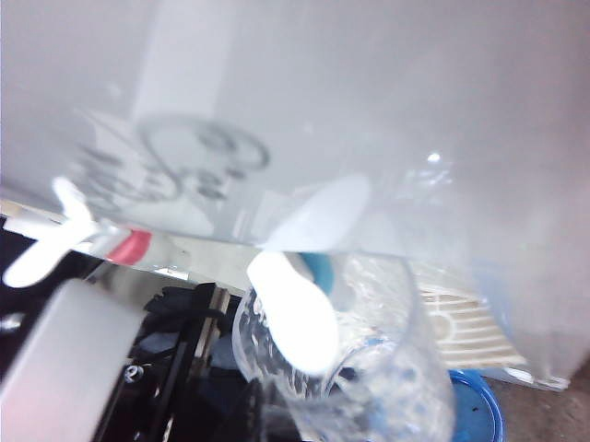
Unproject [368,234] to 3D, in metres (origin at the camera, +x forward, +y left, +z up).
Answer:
(0.086, -0.014, -0.003)

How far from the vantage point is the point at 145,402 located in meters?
0.174

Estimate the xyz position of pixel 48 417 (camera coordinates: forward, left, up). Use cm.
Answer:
(9.4, 5.6, -4.4)

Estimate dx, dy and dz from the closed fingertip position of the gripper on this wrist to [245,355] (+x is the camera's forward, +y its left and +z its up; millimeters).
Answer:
(73, 13, -18)

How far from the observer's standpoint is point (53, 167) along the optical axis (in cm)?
9.8

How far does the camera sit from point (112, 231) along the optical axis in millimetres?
196

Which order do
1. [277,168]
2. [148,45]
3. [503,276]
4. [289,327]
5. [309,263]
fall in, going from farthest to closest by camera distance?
[309,263]
[289,327]
[503,276]
[277,168]
[148,45]

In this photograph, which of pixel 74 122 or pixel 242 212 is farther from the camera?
pixel 242 212

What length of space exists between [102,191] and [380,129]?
0.285 ft

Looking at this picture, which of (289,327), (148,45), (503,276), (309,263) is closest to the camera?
(148,45)

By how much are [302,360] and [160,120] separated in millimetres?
74

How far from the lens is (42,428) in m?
0.093

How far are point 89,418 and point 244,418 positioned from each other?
0.133ft

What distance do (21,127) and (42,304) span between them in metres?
0.050

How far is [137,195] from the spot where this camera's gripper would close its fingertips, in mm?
53

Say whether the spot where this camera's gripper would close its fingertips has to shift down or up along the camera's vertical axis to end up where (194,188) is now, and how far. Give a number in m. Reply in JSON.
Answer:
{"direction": "up", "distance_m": 0.043}

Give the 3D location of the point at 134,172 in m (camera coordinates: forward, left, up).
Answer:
(0.085, 0.034, 0.010)

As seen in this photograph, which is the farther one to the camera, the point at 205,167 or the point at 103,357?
the point at 103,357

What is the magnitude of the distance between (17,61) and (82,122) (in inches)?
0.56

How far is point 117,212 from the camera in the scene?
0.438 feet

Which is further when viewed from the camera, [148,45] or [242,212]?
[242,212]

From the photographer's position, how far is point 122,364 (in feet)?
0.340

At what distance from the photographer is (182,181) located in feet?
0.269

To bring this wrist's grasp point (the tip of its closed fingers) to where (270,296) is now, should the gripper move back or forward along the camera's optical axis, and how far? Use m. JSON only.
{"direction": "forward", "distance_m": 0.030}

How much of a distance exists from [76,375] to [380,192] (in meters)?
0.083

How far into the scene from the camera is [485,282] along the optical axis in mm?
99

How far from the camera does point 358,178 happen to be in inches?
2.40
